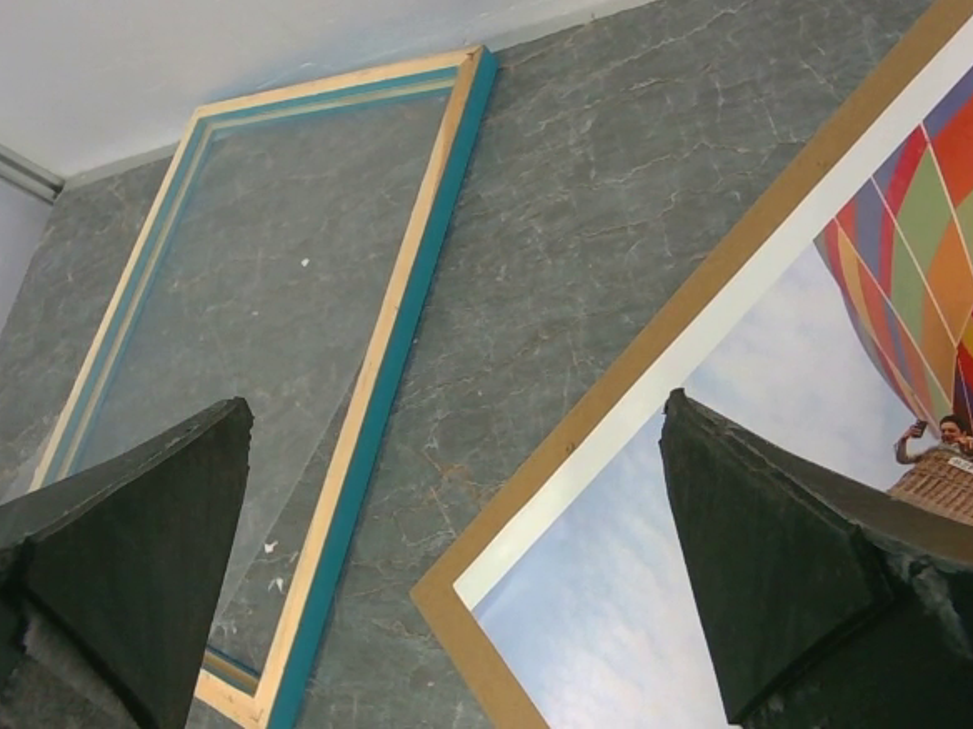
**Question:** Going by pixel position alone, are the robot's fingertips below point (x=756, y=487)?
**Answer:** No.

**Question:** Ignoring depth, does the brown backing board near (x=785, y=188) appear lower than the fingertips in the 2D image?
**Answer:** No.

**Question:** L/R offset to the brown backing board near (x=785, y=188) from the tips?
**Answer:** Close to 15.7 centimetres right.

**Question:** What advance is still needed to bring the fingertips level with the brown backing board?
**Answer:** I'd say 18.8 centimetres.

